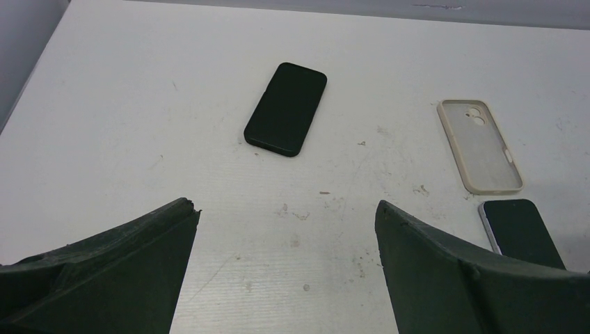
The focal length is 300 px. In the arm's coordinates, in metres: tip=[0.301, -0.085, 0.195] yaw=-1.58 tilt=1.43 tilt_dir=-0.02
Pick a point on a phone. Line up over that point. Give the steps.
Phone: at (277, 128)
Where the gripper would land: (269, 280)
Gap right in the image ~ -0.002 m
Gap up in the image ~ 0.184 m
Image right, in the arm's axes = (cos(yaw), sin(yaw)) = (cos(-1.58), sin(-1.58)) = (-0.009, -1.000)
Image up, in the arm's axes = (-sin(yaw), cos(yaw)) = (1.000, -0.009)
Move = gap right * image right + gap up * image up = -0.002 * (-0.009, -1.000) + 0.184 * (1.000, -0.009) = (0.184, 0.000) m
Target = tip + move = (0.301, -0.085) + (0.184, 0.000) = (0.485, -0.085) m
Distance to move = sqrt(0.184**2 + 0.000**2) = 0.184 m
Lined up to begin with (within 0.02 m)? 0.184 >= 0.02, so no
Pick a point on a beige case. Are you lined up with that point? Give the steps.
Beige case: at (486, 165)
Where the gripper would land: (269, 280)
Gap right in the image ~ 0.281 m
Gap up in the image ~ 0.154 m
Image right, in the arm's axes = (cos(yaw), sin(yaw)) = (cos(-1.58), sin(-1.58)) = (-0.009, -1.000)
Image up, in the arm's axes = (-sin(yaw), cos(yaw)) = (1.000, -0.009)
Move = gap right * image right + gap up * image up = 0.281 * (-0.009, -1.000) + 0.154 * (1.000, -0.009) = (0.151, -0.282) m
Target = tip + move = (0.301, -0.085) + (0.151, -0.282) = (0.452, -0.367) m
Distance to move = sqrt(0.151**2 + (-0.282)**2) = 0.320 m
Lined up (within 0.02 m)? 0.320 >= 0.02, so no
